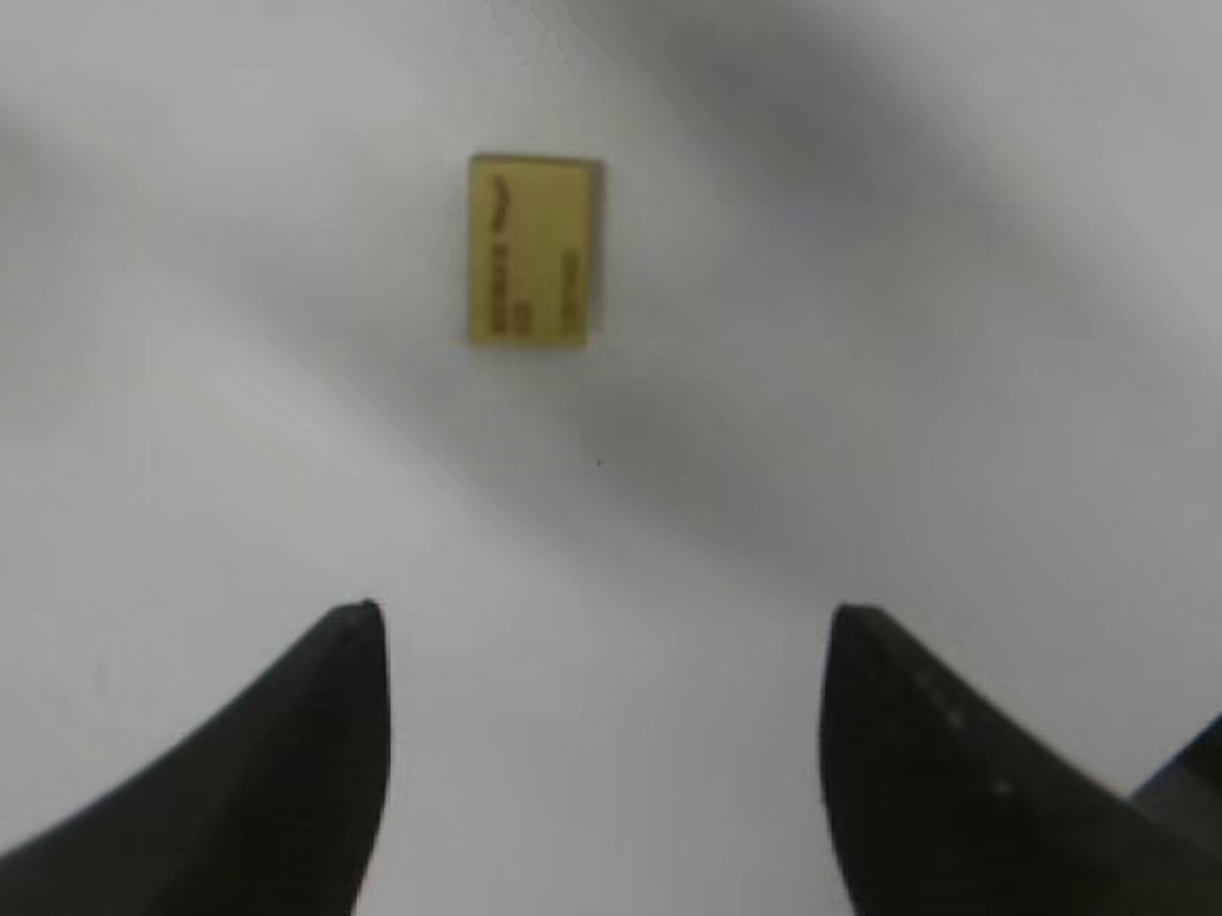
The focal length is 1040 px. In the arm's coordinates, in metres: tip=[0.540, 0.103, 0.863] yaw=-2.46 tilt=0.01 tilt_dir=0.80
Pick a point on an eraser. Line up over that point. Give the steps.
Eraser: pixel (532, 252)
Spot straight below the gripper: (600, 435)
Offset right in the image ≈ -0.012 m
Offset up in the image ≈ 0.037 m
Image right, in the arm's axes = (cos(yaw), sin(yaw)) = (cos(-2.46), sin(-2.46)) = (-0.777, -0.630)
Image up, in the arm's axes = (-sin(yaw), cos(yaw)) = (0.630, -0.777)
Move = offset right × image right + offset up × image up = -0.012 × (-0.777, -0.630) + 0.037 × (0.630, -0.777) = (0.033, -0.021) m
New position = tip + move = (0.540, 0.103) + (0.033, -0.021) = (0.573, 0.082) m
Distance to move = √(0.033² + (-0.021)²) = 0.039 m
Already lined up (within 0.02 m)? 0.039 ≥ 0.02, so no
